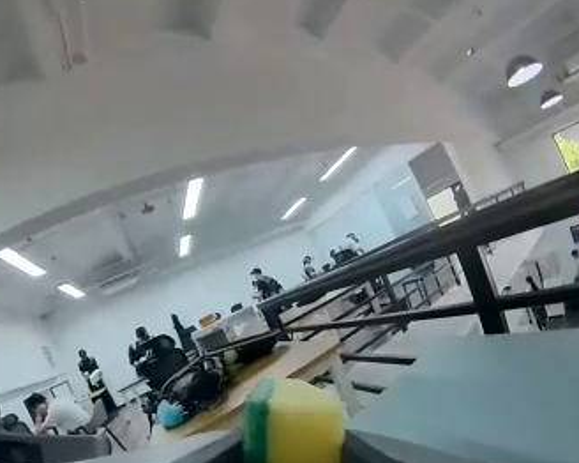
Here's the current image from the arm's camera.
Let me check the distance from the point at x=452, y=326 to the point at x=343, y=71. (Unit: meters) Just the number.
3.38
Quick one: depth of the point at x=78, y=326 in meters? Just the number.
4.73
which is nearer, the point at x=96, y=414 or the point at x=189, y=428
point at x=189, y=428
